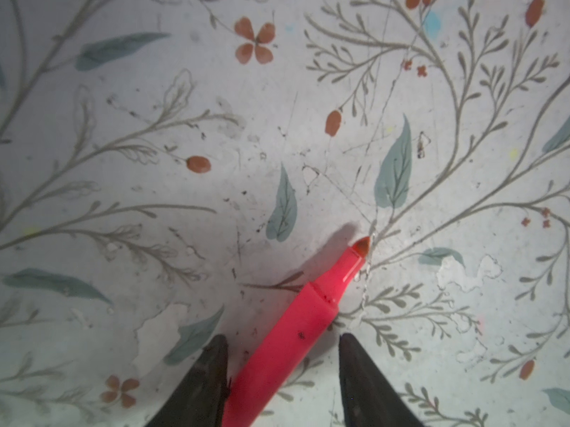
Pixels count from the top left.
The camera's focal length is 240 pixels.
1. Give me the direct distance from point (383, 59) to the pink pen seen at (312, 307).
~86mm
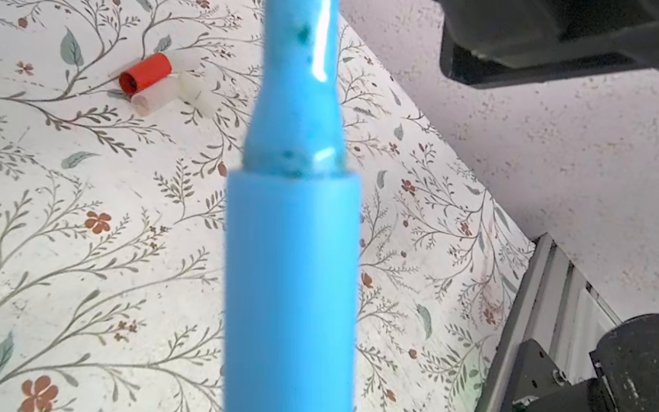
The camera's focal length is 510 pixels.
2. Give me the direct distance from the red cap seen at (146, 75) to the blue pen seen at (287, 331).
~316mm
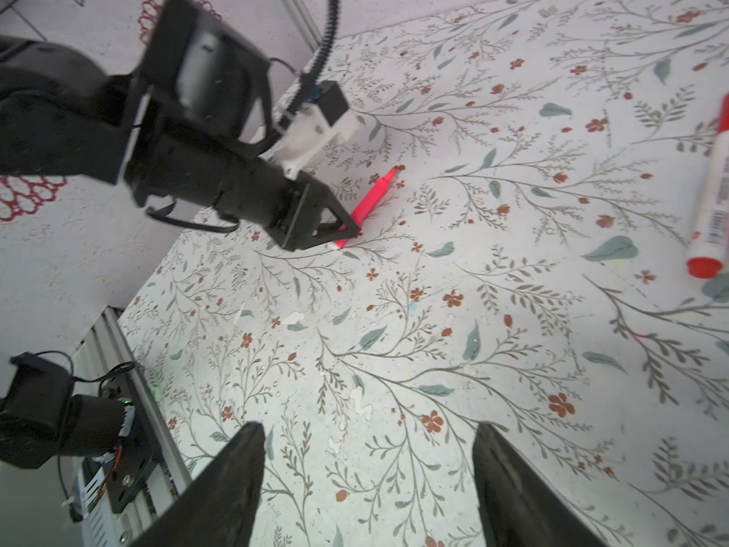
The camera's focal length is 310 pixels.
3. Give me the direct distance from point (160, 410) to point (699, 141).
~609mm
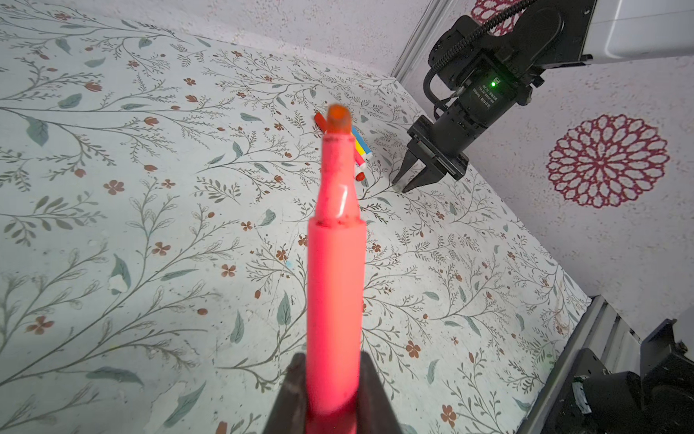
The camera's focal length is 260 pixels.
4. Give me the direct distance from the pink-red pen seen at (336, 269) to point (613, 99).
~723mm
